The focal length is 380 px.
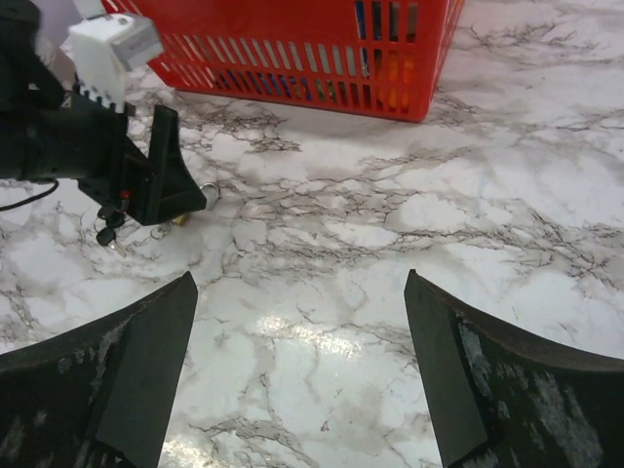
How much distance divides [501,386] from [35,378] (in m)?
0.085

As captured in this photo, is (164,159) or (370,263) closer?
(164,159)

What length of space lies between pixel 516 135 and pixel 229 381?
0.390 meters

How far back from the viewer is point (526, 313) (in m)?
0.330

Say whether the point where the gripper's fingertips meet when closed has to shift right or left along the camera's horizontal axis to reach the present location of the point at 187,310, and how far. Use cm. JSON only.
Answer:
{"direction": "left", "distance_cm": 4.1}

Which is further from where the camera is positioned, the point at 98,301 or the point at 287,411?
the point at 98,301

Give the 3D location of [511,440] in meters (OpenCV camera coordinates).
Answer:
(0.037, 0.039, 0.071)

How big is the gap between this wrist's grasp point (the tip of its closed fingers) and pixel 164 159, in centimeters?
21.6

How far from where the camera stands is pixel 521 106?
42.5 centimetres

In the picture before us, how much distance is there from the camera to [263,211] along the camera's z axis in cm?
43.6

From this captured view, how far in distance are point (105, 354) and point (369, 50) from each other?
35.4 cm

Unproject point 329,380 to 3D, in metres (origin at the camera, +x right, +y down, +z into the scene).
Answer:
(0.013, 0.129, 0.341)

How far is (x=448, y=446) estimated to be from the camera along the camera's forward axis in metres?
0.106

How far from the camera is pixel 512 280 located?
1.130ft

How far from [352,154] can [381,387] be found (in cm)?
25.4

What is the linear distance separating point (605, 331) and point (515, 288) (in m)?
0.074

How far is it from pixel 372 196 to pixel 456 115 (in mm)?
141

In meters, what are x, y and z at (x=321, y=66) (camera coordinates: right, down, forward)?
(0.007, -0.180, 0.406)

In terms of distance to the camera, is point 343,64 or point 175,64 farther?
point 175,64

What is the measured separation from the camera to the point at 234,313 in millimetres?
388

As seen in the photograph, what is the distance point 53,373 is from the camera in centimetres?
7.0

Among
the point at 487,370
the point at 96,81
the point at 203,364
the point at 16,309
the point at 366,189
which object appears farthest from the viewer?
the point at 16,309

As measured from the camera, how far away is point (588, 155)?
38.2cm

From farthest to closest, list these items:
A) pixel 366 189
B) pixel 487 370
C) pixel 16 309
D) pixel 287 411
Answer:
pixel 16 309 → pixel 366 189 → pixel 287 411 → pixel 487 370

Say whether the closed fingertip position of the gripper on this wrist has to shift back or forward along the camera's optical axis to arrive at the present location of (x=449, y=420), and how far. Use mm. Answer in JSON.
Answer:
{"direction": "back", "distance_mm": 46}

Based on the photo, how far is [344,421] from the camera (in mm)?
323

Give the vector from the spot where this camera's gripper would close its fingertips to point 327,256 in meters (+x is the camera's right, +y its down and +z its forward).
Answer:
(0.019, 0.002, 0.245)
